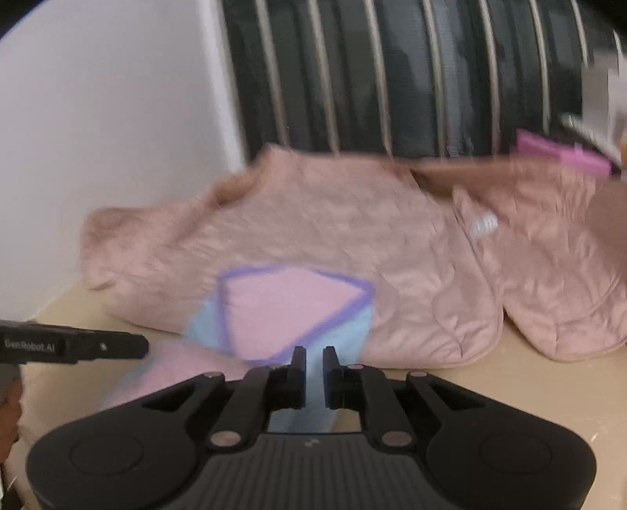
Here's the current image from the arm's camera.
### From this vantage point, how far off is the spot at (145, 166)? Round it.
60 cm

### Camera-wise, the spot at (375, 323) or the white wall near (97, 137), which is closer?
the spot at (375, 323)

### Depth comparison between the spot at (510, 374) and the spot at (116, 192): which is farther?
the spot at (116, 192)

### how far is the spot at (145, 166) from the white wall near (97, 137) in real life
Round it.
16 cm

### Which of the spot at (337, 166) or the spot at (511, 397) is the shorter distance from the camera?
the spot at (511, 397)

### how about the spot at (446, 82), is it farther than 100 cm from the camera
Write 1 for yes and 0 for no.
0

